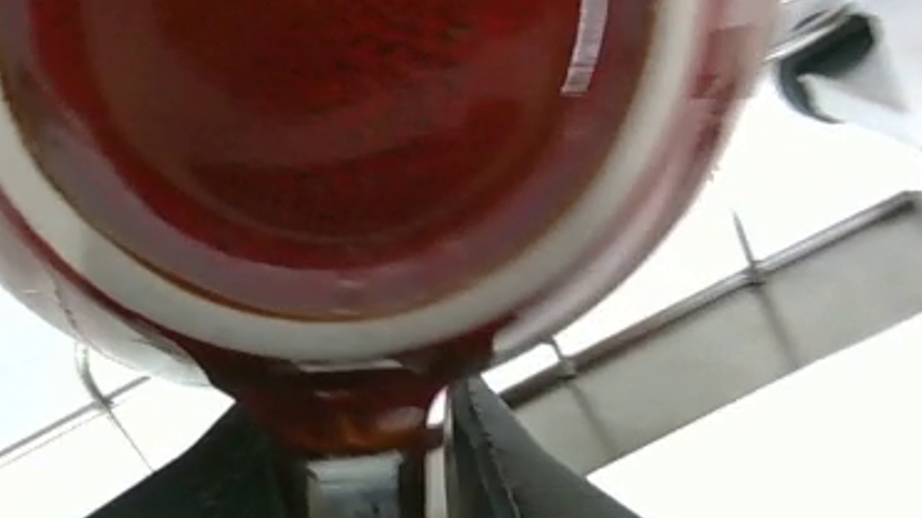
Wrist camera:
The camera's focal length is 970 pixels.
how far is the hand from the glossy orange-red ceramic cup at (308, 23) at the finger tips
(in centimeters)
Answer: 7.1 centimeters in a straight line.
